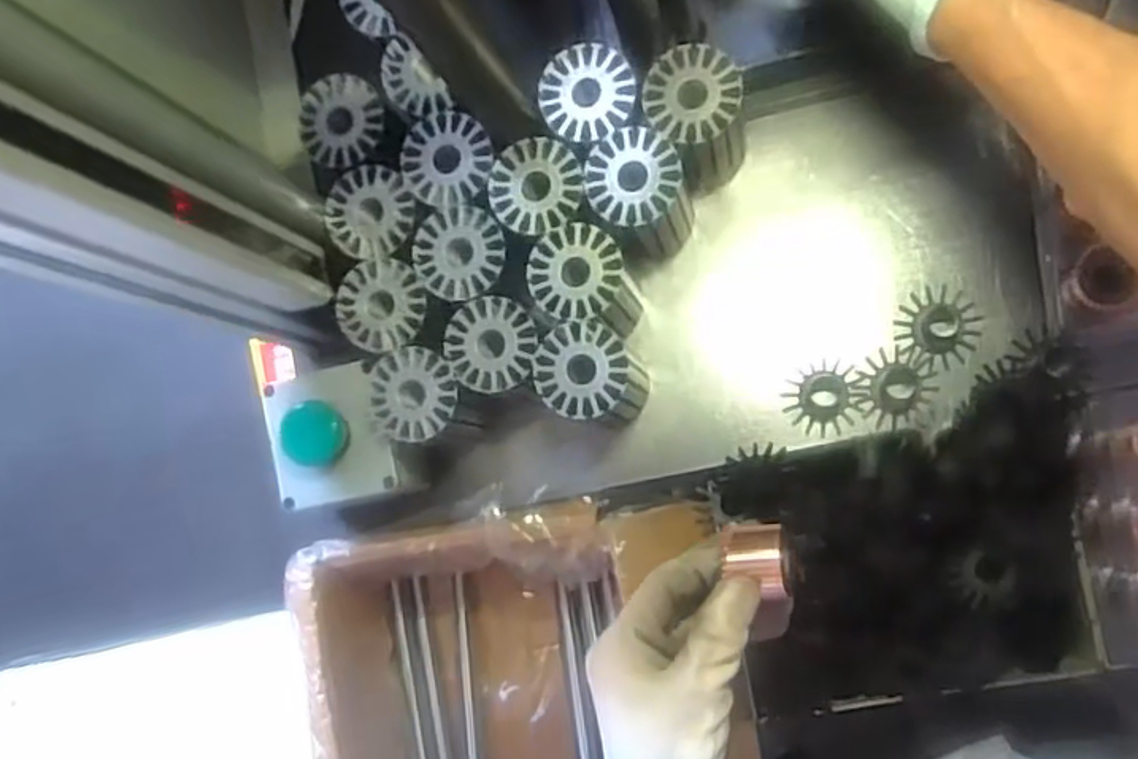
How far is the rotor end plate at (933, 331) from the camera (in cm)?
54.0
